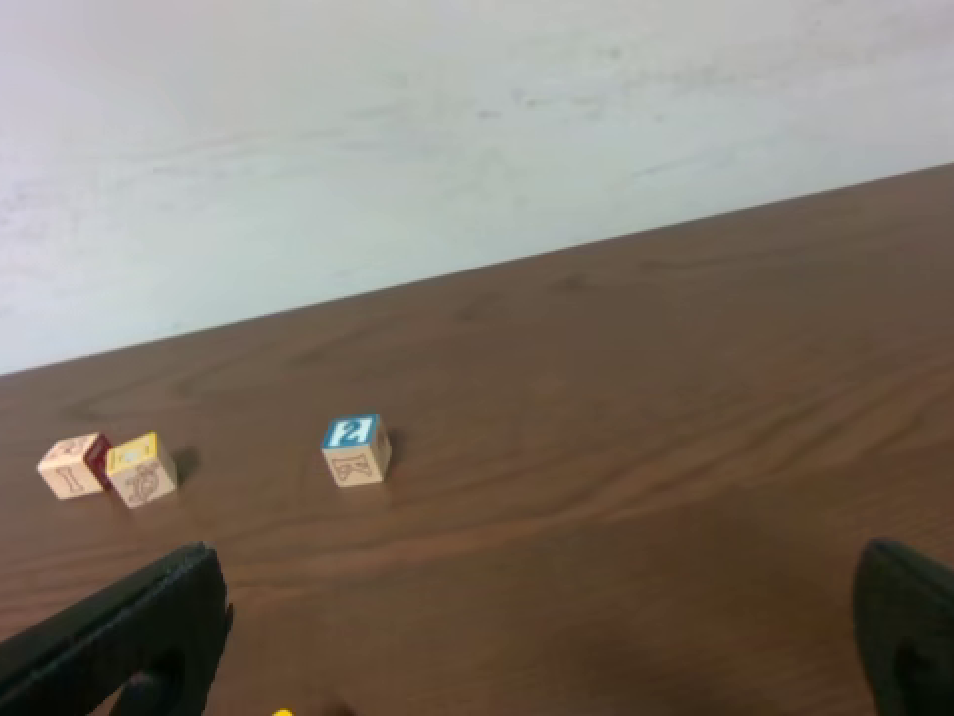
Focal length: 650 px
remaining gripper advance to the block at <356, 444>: 241 mm
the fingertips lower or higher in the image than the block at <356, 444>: lower
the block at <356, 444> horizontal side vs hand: left
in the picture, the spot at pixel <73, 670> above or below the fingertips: below
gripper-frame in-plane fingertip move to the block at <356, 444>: left 100 mm / down 128 mm
